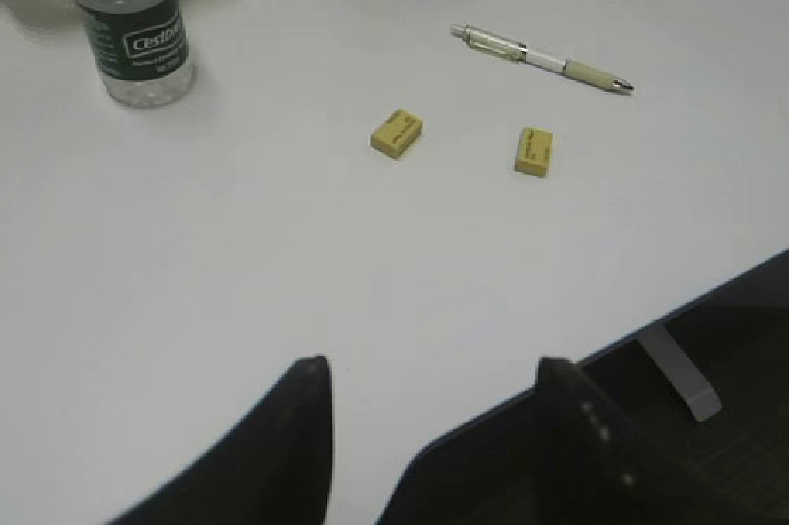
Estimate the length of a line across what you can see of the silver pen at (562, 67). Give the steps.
Physical size ≈ 14.4 cm
Edges: (452, 30), (633, 91)
Size in pixels = √((633 − 452)² + (91 − 30)²) = 191 px
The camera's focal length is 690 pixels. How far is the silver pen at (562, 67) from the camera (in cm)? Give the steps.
Depth = focal length × physical size / size in pixels = 690 × 14.4 / 191 = 52.0 cm
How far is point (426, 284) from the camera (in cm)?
39.9
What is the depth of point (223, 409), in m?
0.34
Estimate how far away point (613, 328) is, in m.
0.40
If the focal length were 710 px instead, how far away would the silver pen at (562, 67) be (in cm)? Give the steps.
Depth = focal length × physical size / size in pixels = 710 × 14.4 / 191 = 53.5 cm
